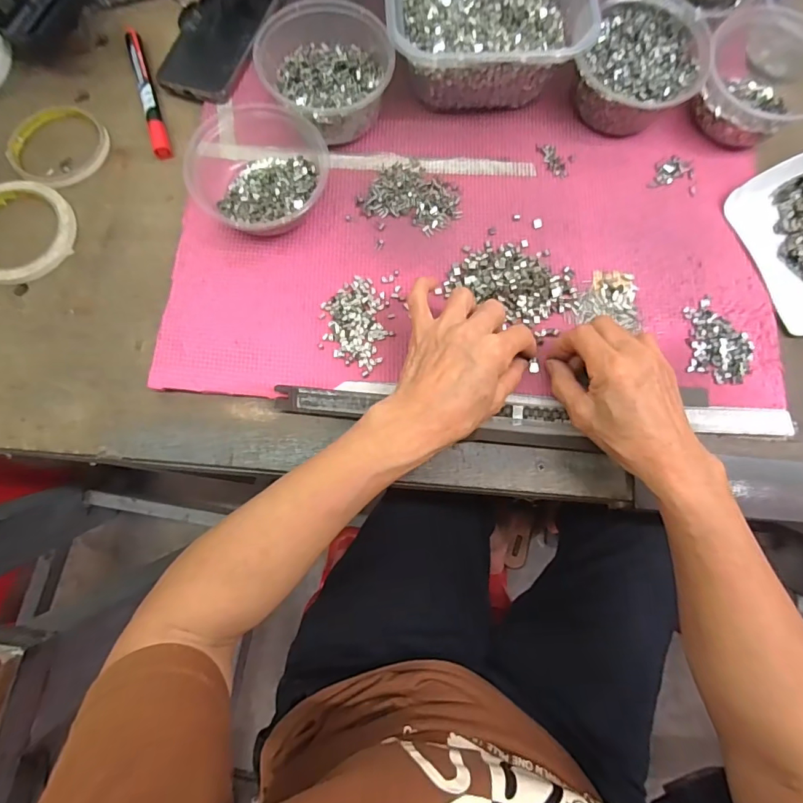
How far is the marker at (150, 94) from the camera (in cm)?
44.2
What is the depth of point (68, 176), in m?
0.426
